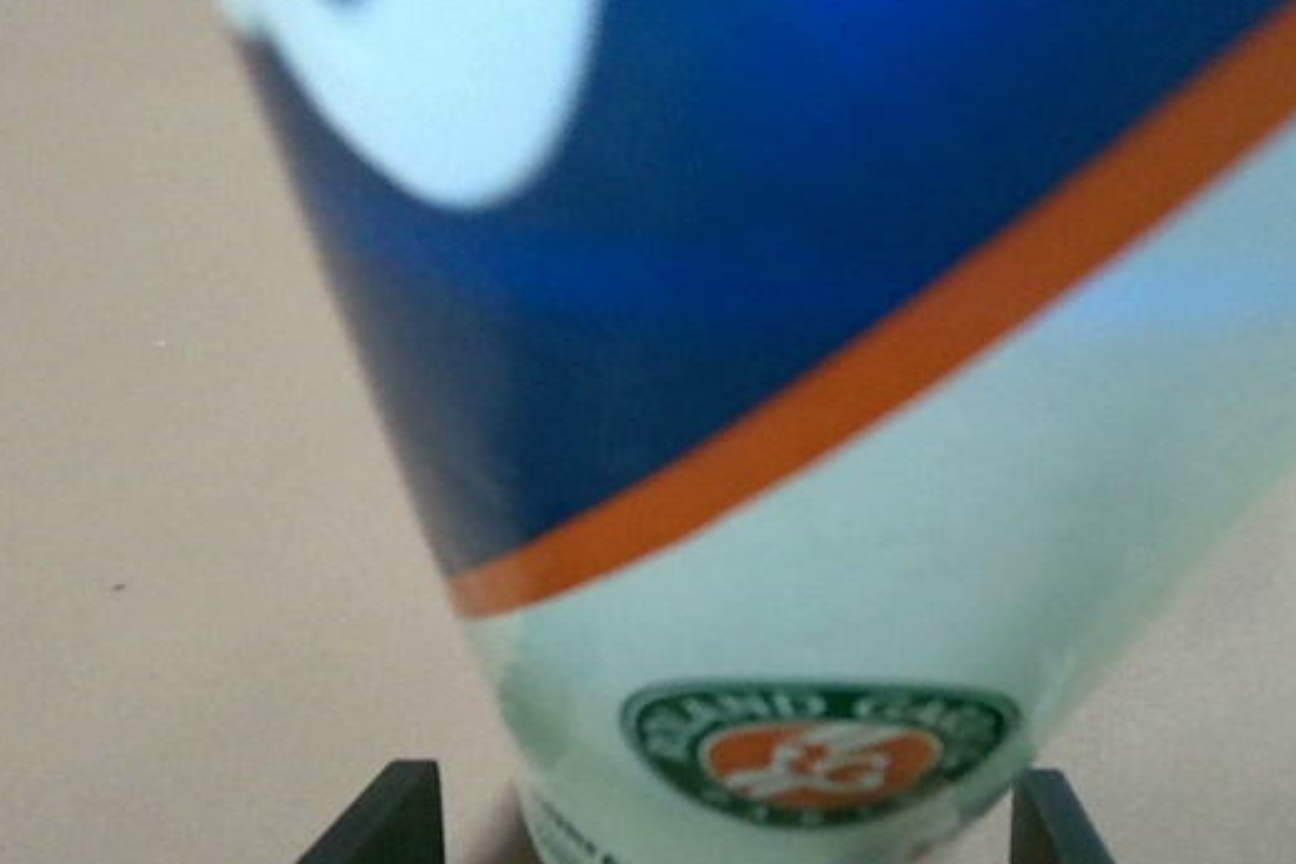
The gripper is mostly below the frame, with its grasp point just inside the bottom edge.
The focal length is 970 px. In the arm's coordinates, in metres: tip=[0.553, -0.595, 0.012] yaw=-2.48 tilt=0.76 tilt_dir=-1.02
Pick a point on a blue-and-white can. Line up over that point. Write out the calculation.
Blue-and-white can: pixel (837, 360)
Spot straight below the gripper: (731, 838)
Offset right in the picture: about 0.005 m
Offset up in the picture: about 0.014 m
Picture right, in the arm's axes = (cos(yaw), sin(yaw)) = (cos(-2.48), sin(-2.48)) = (-0.789, -0.614)
Picture up, in the arm's axes = (-sin(yaw), cos(yaw)) = (0.614, -0.789)
Move = offset right * picture right + offset up * picture up = 0.005 * (-0.789, -0.614) + 0.014 * (0.614, -0.789) = (0.005, -0.014) m
Target = tip + move = (0.553, -0.595) + (0.005, -0.014) = (0.558, -0.609) m
Length of the move = sqrt(0.005^2 + (-0.014)^2) = 0.015 m
Already lined up (within 0.02 m)? 0.015 < 0.02, so yes
